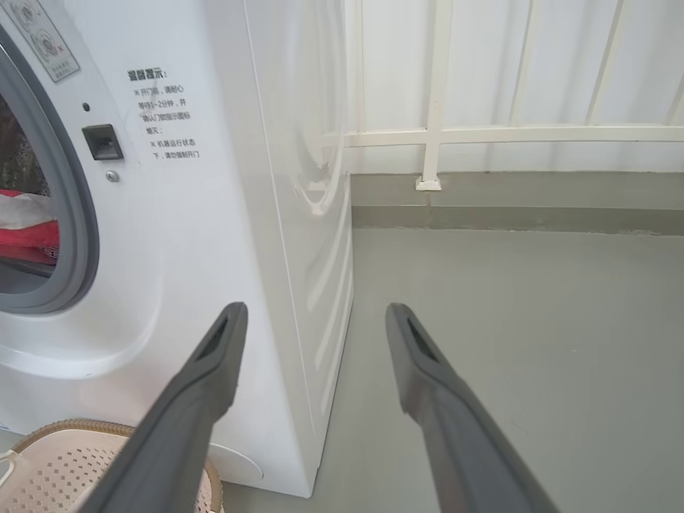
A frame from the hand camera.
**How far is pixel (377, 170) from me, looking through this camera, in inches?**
About 40.0 inches.

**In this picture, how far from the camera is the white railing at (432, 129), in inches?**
About 35.1 inches.

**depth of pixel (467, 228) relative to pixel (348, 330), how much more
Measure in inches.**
About 11.7 inches.

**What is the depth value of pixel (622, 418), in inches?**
About 19.9 inches.

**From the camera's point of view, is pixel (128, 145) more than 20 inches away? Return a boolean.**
False

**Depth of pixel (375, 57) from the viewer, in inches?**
About 34.3 inches.

